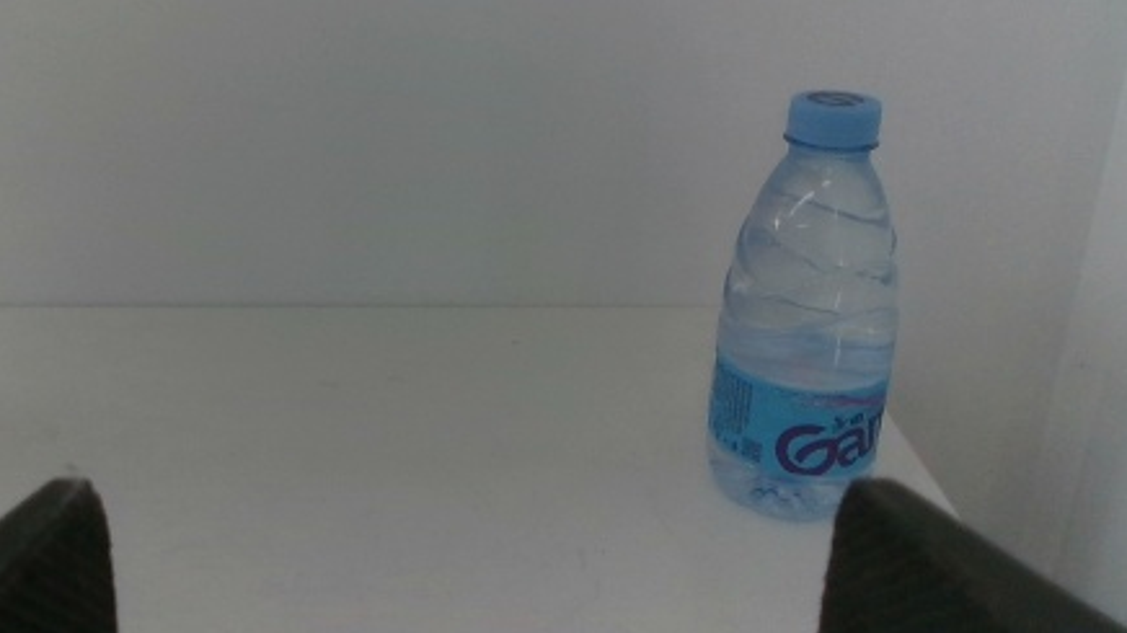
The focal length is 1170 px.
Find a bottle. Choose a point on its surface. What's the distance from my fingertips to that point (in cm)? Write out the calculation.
Where the fingertips would meet: pixel (473, 564), depth ~ 11.9 cm
Bottle: pixel (807, 316), depth ~ 43.7 cm
Forward = object depth - fingertip depth = 43.7 - 11.9 = 31.8 cm
Right of the fingertips ~ 14.2 cm
Down from the fingertips ~ -0.8 cm
Straight-line distance = sqrt(forward**2 + right**2 + down**2) = sqrt(31.8**2 + 14.2**2 + (-0.8)**2) = 34.8 cm
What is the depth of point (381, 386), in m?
0.567
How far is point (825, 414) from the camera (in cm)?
44.3
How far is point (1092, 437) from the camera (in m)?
0.620
